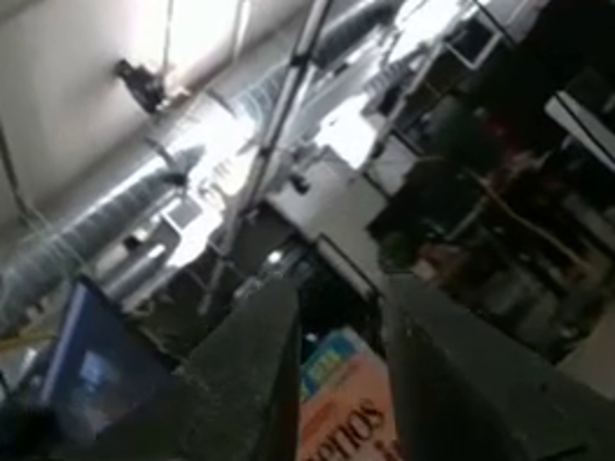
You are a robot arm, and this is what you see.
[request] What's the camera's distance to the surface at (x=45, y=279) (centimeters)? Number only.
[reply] 466
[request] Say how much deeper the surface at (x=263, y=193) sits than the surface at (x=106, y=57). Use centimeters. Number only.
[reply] 162
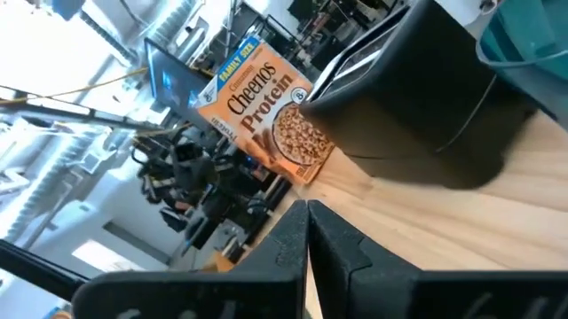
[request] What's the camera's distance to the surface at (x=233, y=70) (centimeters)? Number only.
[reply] 62
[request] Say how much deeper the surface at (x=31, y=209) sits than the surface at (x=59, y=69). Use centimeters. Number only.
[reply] 81
